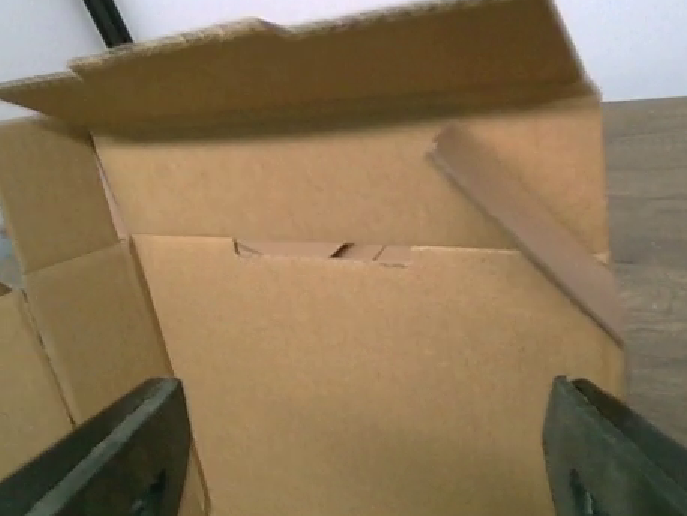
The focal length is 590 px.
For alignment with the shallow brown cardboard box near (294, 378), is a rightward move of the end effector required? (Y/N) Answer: N
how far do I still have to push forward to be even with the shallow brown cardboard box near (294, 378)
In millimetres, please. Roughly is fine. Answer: 70 mm
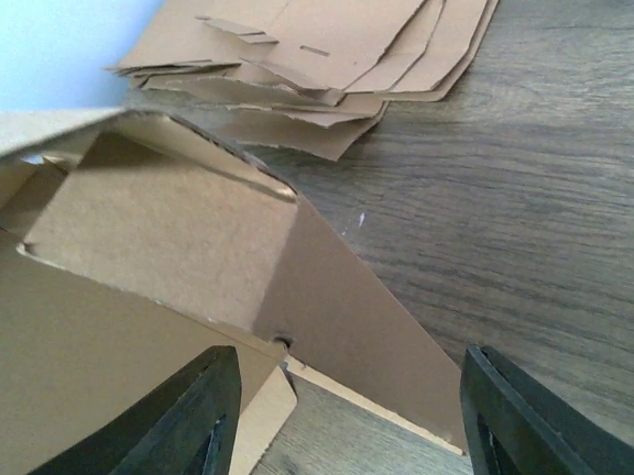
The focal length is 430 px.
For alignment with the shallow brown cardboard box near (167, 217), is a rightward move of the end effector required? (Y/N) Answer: N
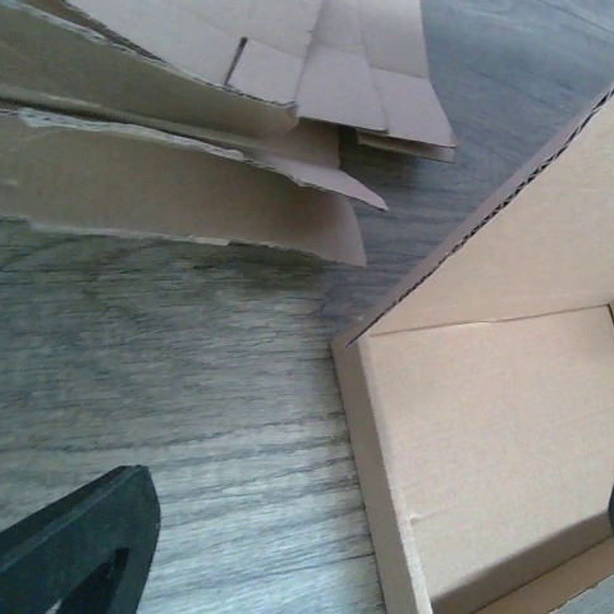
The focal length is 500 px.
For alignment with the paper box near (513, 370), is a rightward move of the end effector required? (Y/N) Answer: Y
